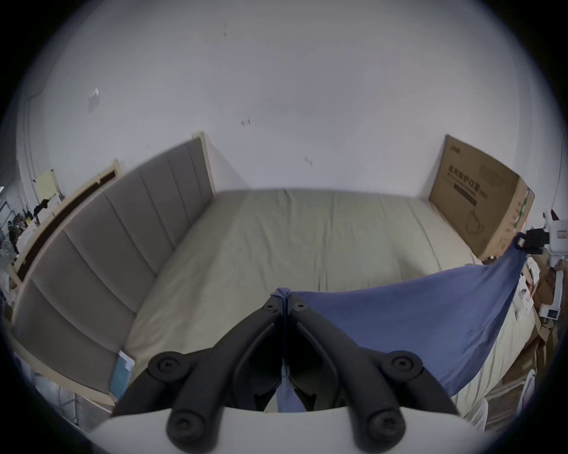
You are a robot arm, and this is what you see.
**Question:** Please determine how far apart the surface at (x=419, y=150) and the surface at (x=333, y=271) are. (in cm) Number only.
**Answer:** 93.7

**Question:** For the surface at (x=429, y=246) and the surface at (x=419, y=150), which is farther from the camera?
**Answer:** surface at (x=419, y=150)

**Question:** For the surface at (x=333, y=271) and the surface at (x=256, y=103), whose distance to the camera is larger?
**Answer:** surface at (x=256, y=103)

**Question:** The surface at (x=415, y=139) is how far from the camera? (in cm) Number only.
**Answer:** 70.5

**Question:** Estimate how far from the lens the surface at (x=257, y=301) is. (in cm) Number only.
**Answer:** 43.5

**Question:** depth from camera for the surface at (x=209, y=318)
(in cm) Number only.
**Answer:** 38.6

